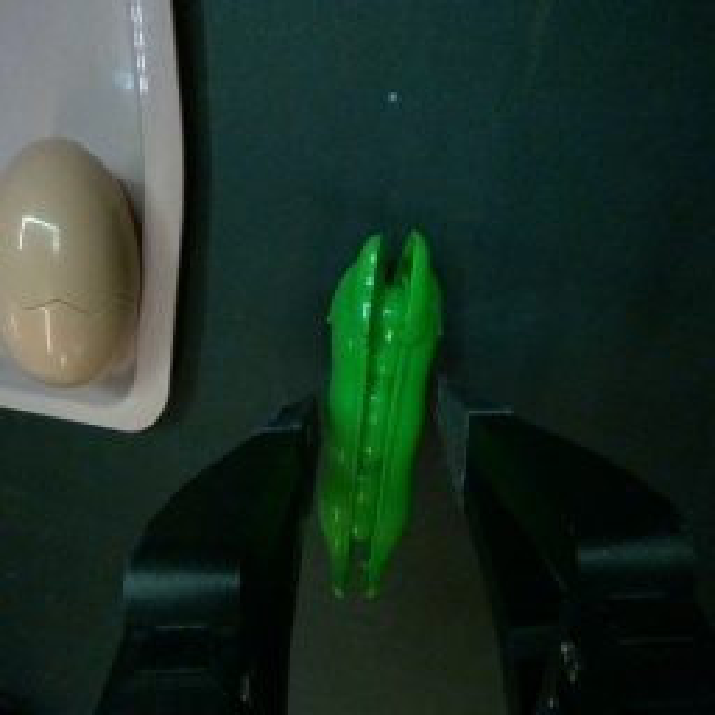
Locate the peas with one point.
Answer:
(372, 417)

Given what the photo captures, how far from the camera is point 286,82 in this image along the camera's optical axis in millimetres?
155

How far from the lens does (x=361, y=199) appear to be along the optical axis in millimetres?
160

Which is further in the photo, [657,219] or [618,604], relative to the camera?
[657,219]

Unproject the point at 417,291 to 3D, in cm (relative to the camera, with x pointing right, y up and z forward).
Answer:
(1.7, 1.4, 13.0)

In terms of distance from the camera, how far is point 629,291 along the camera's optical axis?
15.1 centimetres

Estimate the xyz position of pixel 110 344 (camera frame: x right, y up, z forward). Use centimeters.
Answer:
(-8.3, 0.3, 14.5)

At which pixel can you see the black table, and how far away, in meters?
[557, 171], 0.147 meters

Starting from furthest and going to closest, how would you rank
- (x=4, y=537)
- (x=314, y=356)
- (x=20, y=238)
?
1. (x=4, y=537)
2. (x=314, y=356)
3. (x=20, y=238)

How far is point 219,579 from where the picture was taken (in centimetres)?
7.1

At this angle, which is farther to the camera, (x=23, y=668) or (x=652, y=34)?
(x=23, y=668)

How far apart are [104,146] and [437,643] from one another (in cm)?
20.7

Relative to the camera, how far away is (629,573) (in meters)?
0.07

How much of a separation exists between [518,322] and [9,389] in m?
0.21

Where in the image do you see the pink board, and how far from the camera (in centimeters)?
(157, 283), 16.5 centimeters

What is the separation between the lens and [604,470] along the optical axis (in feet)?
0.28

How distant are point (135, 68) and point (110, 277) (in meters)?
0.06

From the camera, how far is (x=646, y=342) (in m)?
0.15

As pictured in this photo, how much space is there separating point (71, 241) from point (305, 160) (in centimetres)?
7.9

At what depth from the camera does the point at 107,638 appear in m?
0.23
